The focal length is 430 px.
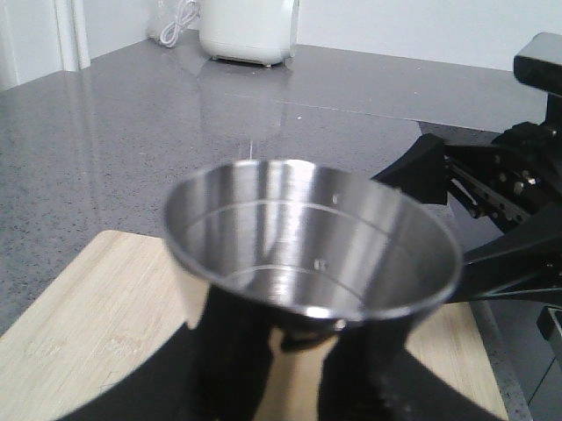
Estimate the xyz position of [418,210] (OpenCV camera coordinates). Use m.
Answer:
(0.027, 0.003, 0.087)

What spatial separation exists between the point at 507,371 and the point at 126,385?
28.0 centimetres

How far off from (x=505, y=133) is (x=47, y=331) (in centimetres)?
29.7

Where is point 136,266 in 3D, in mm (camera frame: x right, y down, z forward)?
(-101, 51, 304)

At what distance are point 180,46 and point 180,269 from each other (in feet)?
3.545

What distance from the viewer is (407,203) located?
90 mm

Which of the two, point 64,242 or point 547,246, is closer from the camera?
point 547,246

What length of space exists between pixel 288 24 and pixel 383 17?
402 millimetres

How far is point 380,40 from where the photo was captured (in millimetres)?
1213

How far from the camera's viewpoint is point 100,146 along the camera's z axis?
51.2cm

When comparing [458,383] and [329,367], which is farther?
[458,383]

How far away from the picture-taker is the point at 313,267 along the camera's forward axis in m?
0.101

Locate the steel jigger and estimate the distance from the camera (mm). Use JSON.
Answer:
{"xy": [312, 250], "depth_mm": 99}

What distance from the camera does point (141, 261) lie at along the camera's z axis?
308mm

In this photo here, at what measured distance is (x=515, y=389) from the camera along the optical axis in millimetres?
265

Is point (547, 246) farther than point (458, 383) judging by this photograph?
No

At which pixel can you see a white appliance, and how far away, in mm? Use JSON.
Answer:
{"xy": [248, 31], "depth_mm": 892}

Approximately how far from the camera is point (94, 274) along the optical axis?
0.291 metres

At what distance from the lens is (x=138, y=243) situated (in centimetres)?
32.7
